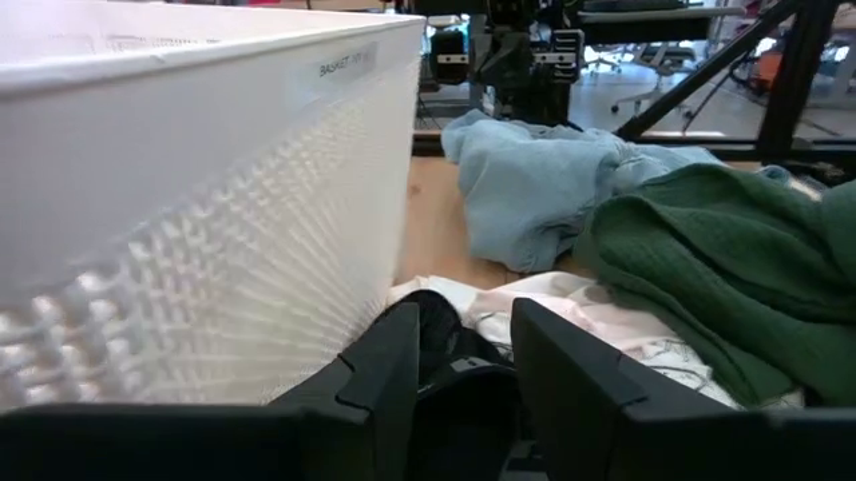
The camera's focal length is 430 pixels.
the dark green garment at (717,251) left-right relation to gripper: Right
the light blue garment at (542,171) offset left or right of the gripper: 86 mm to the right
remaining gripper advance to the light blue garment at (542,171): 283 mm
